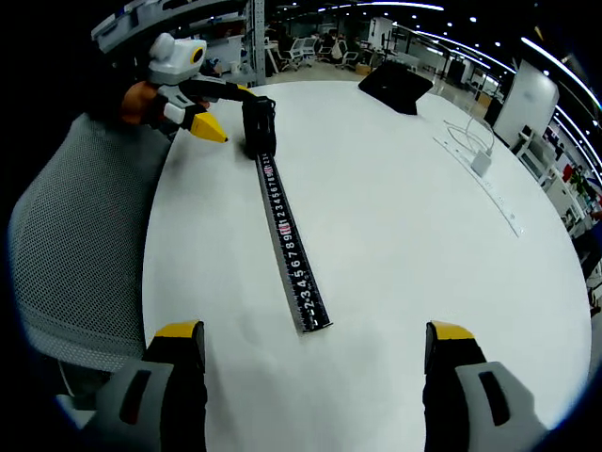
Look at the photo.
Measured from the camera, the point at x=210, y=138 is 7.5 inches away.
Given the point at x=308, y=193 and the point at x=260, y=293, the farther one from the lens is the point at x=308, y=193.
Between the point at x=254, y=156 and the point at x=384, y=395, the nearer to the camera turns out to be the point at x=384, y=395.
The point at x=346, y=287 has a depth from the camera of 7.2 inches.
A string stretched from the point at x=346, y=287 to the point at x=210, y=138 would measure 8.5 inches.
